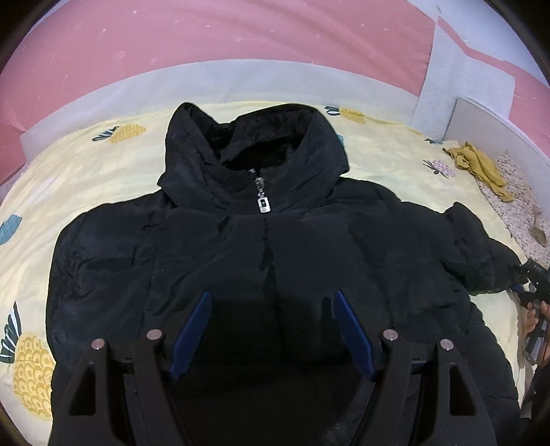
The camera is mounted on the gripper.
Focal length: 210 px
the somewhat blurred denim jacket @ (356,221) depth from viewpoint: No somewhat blurred denim jacket visible
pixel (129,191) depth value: 28.5 cm
